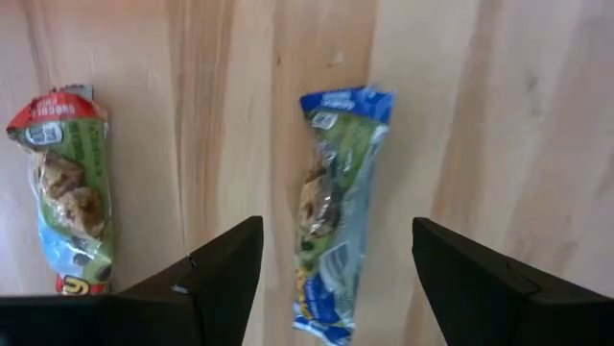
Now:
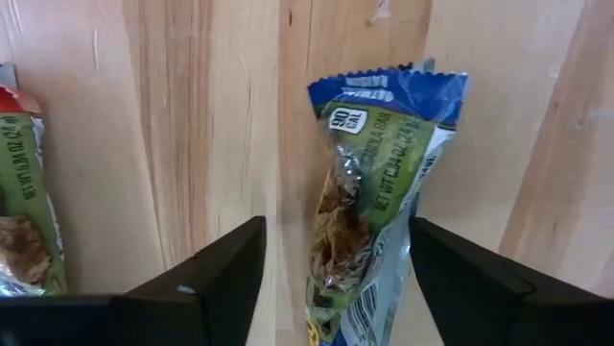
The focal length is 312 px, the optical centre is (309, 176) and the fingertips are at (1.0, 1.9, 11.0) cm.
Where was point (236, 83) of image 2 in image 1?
[242, 101]
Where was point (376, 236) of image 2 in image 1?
[343, 195]
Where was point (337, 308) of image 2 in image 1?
[317, 249]
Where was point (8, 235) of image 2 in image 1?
[84, 201]
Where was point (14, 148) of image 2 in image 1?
[93, 141]
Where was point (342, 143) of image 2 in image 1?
[320, 136]
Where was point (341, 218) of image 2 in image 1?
[320, 183]
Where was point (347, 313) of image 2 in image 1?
[325, 260]
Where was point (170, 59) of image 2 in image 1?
[198, 84]
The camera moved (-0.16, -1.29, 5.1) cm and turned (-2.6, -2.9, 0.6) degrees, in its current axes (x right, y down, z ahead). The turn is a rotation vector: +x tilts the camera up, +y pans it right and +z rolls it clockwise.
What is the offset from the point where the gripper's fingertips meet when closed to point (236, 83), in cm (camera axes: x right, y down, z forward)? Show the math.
Match in image 1: (242, 101)
Lens distortion: small
Corrected for the turn = (242, 101) rotated by (2.6, 2.9, -0.6) degrees = (257, 87)
Shift in x = 257 - 236 = 21 px
Pixels from centre = 257 - 309 = -52 px
Depth = (focal length · move right - pixels from centre · move ahead) / shift = (312 · (-0.16) - (-52) · 5.1) / 21 = (-49.92 - (-265.2)) / 21 = 215.28 / 21 = 10.3 cm
Right of the camera = (x - centre x) · depth / focal length = (236 - 309) · 10.3 / 312 = -2.4 cm
Down from the camera = (y - centre y) · depth / focal length = (83 - 176) · 10.3 / 312 = -3.1 cm
Offset = (right, down, depth) - fingertips = (-2.4, -3.1, 10.3) - (1.0, 1.9, 11.0) = (-3.4, -5.0, -0.7) cm
Would closing now pinch that exact spot? no
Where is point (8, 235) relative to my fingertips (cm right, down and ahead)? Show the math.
Match in image 1: (84, 201)
Lens distortion: small
Corrected for the turn = (84, 201) rotated by (2.6, 2.9, -0.6) degrees = (108, 188)
Shift in x = 108 - 8 = 100 px
Pixels from centre = 108 - 309 = -201 px
Depth = (focal length · move right - pixels from centre · move ahead) / shift = (312 · (-0.16) - (-201) · 5.1) / 100 = (-49.92 - (-1025.1)) / 100 = 975.18 / 100 = 9.8 cm
Right of the camera ≈ -9.6 cm
Down from the camera ≈ 1.9 cm
Offset = (right, down, depth) - fingertips = (-9.6, 1.9, 9.8) - (1.0, 1.9, 11.0) = (-10.6, 0.0, -1.2) cm
Would closing now pinch that exact spot? no
